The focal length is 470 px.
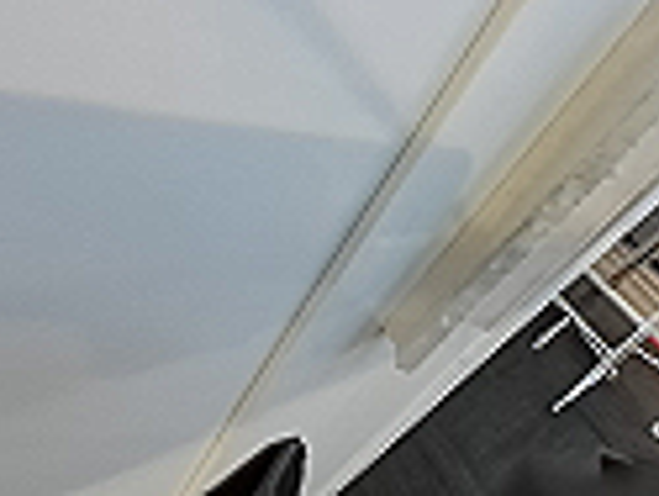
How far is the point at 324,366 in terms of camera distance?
0.923 feet

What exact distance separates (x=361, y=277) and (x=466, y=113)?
0.085 metres

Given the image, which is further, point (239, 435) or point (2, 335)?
point (239, 435)

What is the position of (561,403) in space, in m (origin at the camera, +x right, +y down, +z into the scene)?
(0.891, 0.598, 1.740)

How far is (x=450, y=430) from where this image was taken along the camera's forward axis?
4.736ft

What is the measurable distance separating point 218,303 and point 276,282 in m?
0.022

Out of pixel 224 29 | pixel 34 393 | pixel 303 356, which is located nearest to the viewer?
pixel 224 29

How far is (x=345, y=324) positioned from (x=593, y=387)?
2.052 meters

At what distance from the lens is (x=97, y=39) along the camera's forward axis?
0.079m

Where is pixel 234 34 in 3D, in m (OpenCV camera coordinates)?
(-0.018, -0.040, 0.091)

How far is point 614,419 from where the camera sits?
1.803 meters

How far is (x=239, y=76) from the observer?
98mm

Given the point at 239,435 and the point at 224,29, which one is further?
the point at 239,435

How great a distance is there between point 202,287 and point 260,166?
0.158 feet

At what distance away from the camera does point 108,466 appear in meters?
0.219

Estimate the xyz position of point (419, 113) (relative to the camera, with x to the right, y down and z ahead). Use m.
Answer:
(0.026, -0.040, 0.139)

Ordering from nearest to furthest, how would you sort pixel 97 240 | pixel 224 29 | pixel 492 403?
1. pixel 224 29
2. pixel 97 240
3. pixel 492 403

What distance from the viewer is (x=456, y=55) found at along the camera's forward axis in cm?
12.8

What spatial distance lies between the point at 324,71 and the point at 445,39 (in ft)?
0.118

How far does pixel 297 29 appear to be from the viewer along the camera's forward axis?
9.6cm

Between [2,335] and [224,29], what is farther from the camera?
[2,335]

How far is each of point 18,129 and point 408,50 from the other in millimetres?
84

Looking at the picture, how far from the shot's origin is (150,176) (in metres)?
0.106
